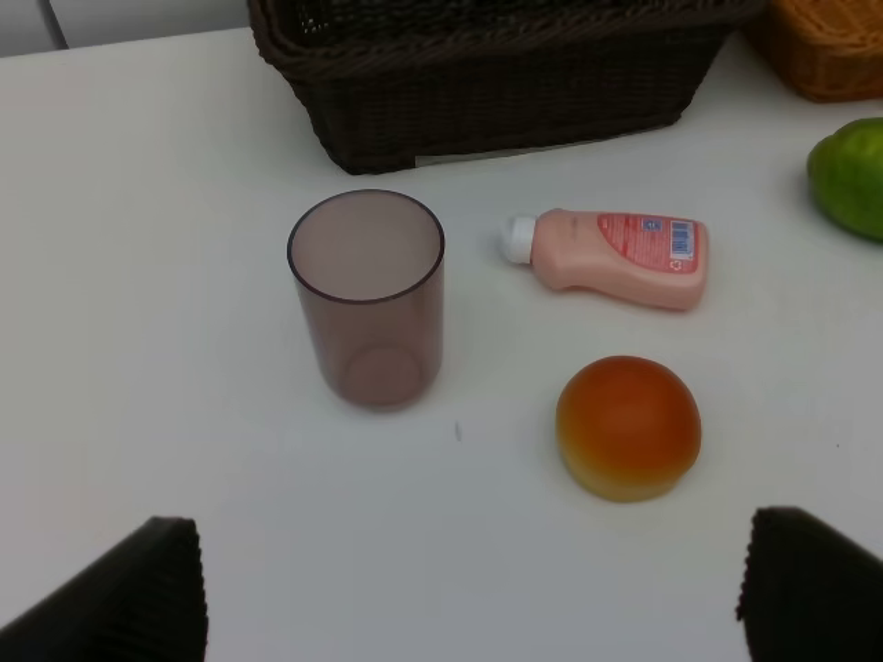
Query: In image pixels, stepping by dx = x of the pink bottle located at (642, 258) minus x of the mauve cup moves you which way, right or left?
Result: right
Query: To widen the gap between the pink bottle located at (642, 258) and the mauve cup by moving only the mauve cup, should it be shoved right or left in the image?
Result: left
